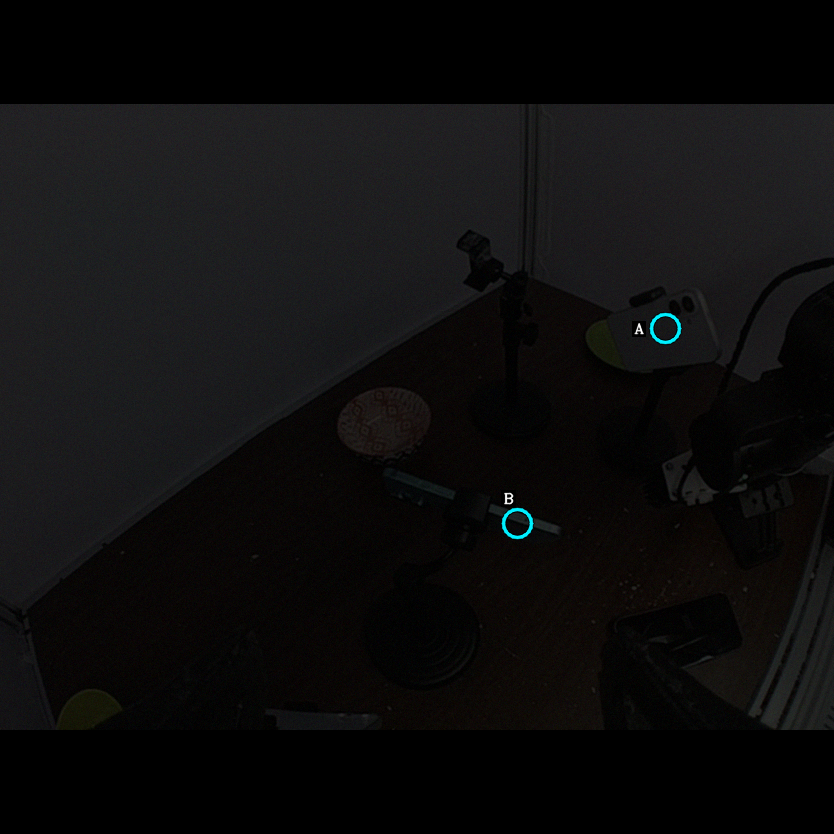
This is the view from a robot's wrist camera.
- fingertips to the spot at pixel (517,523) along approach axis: 194 mm
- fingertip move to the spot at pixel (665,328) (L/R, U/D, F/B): 226 mm to the right / 21 mm up / 324 mm forward
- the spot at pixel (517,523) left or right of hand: right
